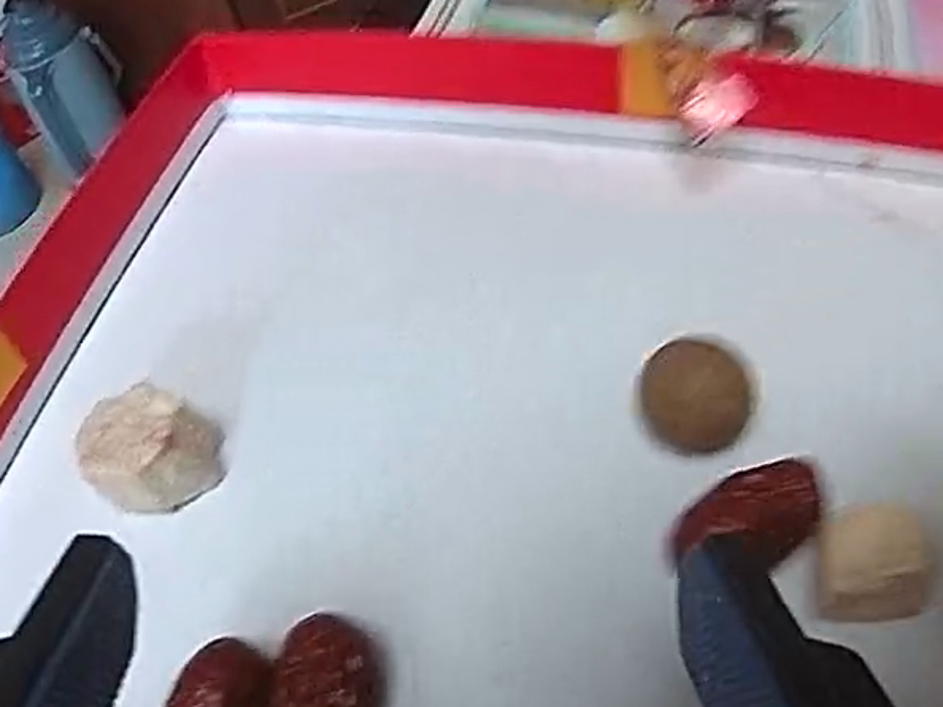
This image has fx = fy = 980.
Q1. If you pull the brown round fruit seen at [691, 393] toward the centre of the photo, on which side of it are you, right or left?
A. right
B. left
A1. B

Q2. If pixels are streamed from the bottom row upward, does the wrinkled red date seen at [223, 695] arrive before the pale fruit chunk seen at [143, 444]?
A. yes
B. no
A2. A

Q3. Turn this picture upside down. Is the wrinkled red date then on the right or left of the brown round fruit seen at [691, 393]?
A. left
B. right
A3. B

